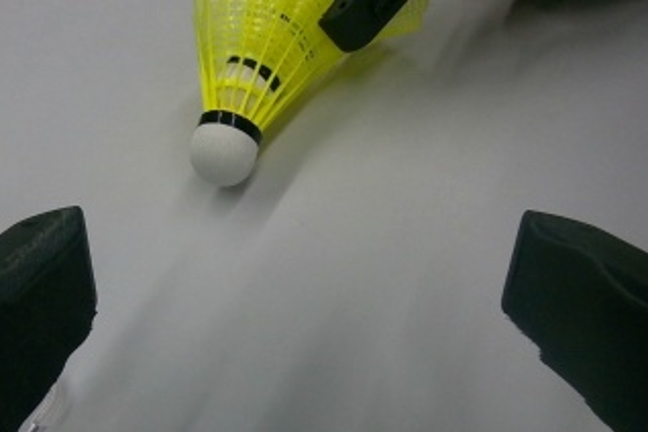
Q1. What's the cork at pixel (225,153)'s width? [cm] Answer in JSON.
A1. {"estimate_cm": 2.8}

Q2. The cork at pixel (225,153) is how far from the camera? [cm] Answer in JSON.
A2. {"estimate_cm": 17.5}

